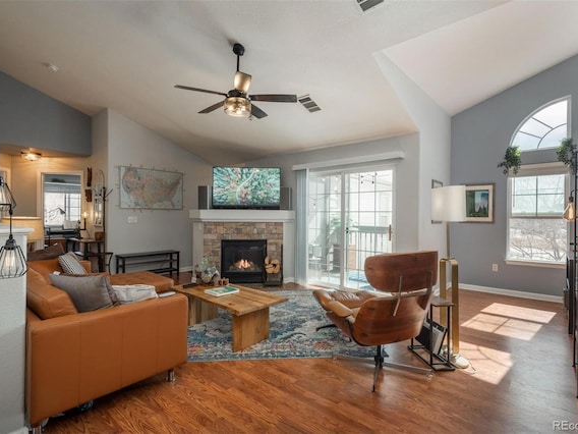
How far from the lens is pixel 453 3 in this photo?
2.54 meters

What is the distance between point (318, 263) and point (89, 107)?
5.22 metres

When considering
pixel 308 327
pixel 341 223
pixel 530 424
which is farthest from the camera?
pixel 341 223

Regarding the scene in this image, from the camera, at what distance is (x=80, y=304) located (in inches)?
80.0

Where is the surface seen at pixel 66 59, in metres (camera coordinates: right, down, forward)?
(-3.14, -2.22, 4.30)

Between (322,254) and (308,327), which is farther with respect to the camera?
(322,254)

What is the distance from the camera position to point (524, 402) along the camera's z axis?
2071mm

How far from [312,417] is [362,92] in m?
3.55

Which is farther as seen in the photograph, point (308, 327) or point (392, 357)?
point (308, 327)

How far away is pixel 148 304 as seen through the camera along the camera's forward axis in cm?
217

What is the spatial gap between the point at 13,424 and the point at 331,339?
242cm

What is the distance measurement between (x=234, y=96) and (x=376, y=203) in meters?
2.80

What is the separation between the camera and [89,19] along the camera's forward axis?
3420 mm

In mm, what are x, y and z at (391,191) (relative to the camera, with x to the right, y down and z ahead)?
(1591, -405, 4657)

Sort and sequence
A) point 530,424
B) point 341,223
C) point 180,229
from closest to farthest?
point 530,424
point 341,223
point 180,229

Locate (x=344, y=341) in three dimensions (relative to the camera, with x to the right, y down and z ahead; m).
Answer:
(0.56, 1.26, 3.04)

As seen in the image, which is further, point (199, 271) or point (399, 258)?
point (199, 271)

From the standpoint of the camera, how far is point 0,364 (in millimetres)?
1665

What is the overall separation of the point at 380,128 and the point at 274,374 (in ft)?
12.0

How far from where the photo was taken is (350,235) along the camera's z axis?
506 centimetres

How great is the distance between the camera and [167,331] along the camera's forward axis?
2.25 metres

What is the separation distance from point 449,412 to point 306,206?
13.0 feet

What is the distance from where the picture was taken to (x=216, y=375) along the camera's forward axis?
2.44 meters
